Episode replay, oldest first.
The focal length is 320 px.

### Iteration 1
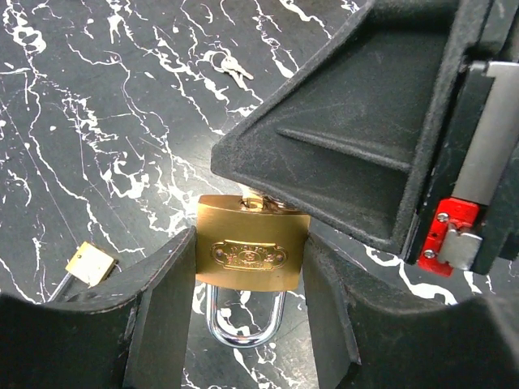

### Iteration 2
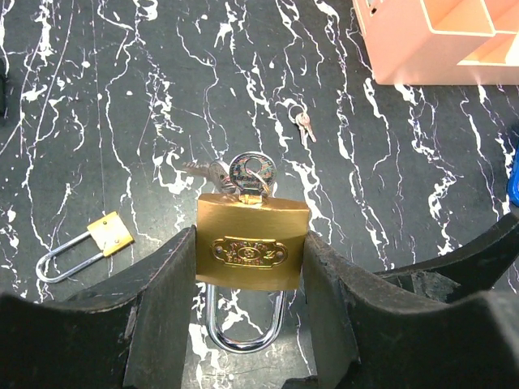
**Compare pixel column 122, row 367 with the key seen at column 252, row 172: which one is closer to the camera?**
Pixel column 122, row 367

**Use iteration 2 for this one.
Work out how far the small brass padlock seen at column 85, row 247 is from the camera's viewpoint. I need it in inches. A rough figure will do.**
~10in

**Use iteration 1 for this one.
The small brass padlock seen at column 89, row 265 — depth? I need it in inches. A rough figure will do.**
~10in

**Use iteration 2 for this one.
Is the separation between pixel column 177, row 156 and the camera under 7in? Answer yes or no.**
No

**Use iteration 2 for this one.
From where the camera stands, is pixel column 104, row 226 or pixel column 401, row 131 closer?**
Pixel column 104, row 226

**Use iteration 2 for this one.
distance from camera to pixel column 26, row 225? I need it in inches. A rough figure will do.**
~10in

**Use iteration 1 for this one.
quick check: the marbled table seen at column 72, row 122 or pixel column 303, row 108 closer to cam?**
Pixel column 303, row 108

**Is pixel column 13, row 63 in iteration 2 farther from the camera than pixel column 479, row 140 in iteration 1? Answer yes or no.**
Yes

